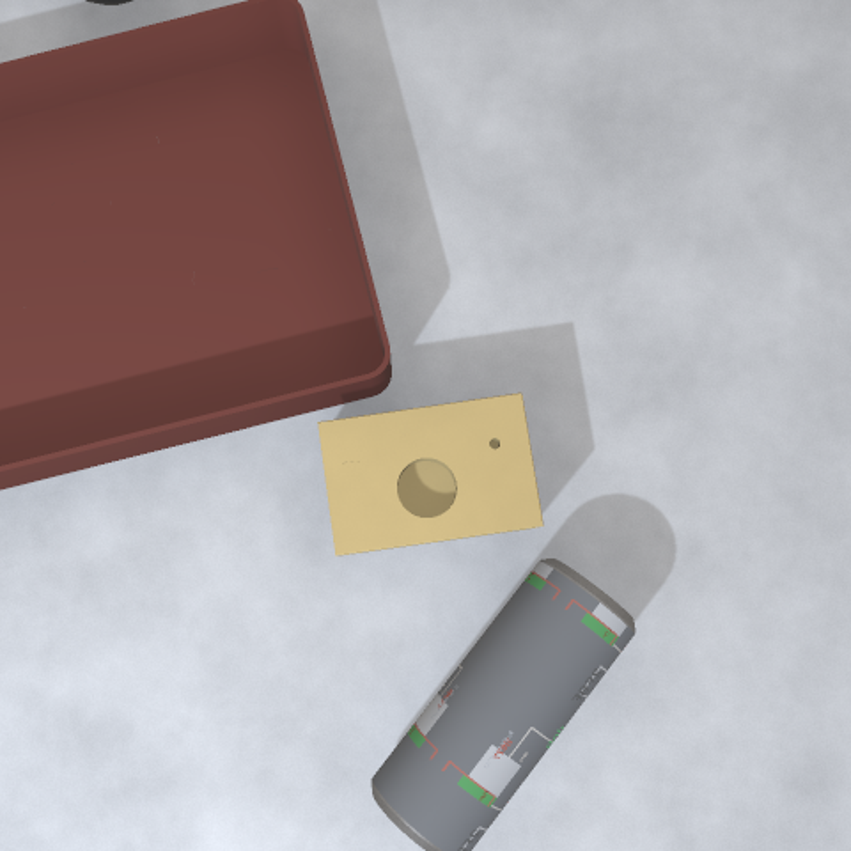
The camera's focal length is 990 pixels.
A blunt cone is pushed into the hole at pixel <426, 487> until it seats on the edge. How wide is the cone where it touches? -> 2.7 centimetres
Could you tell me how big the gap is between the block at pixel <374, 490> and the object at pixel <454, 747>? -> 1.5 centimetres
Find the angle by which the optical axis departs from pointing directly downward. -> 8 degrees
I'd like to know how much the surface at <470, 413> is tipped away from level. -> 0 degrees
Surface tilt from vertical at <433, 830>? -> 81 degrees
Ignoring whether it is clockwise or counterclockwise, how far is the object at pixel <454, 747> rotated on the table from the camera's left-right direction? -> 52 degrees
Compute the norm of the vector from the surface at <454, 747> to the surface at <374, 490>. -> 11.5 centimetres
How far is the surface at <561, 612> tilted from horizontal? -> 19 degrees
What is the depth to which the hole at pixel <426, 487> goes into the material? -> 1.4 centimetres
